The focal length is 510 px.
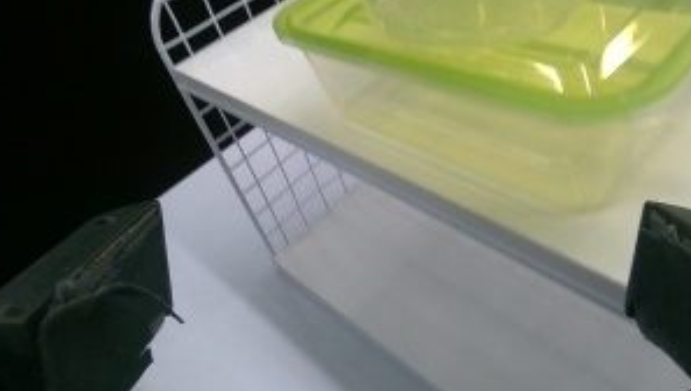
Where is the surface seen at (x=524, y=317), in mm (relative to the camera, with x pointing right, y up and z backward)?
(121, -83, -340)

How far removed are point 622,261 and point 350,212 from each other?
12.72 inches

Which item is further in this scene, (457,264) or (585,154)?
(457,264)

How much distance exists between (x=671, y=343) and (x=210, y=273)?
42.9cm

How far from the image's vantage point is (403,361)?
0.342 m

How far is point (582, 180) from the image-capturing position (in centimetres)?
15.3

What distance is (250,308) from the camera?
42.7 centimetres

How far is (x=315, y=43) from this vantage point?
18.2 cm

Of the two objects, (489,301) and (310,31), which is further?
(489,301)

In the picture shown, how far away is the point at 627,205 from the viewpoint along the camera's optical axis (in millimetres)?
155

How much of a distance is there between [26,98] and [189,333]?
0.428 meters

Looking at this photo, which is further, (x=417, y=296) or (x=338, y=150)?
(x=417, y=296)

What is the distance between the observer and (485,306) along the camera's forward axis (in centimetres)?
35.4

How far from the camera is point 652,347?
0.996 feet

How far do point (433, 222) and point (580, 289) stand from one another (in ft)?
0.890

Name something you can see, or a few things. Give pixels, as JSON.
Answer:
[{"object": "white wire rack", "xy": [245, 164]}, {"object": "green lid", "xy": [547, 43]}]

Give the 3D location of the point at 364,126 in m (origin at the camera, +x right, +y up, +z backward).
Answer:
(0.008, 0.030, -0.220)

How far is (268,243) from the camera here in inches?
17.16
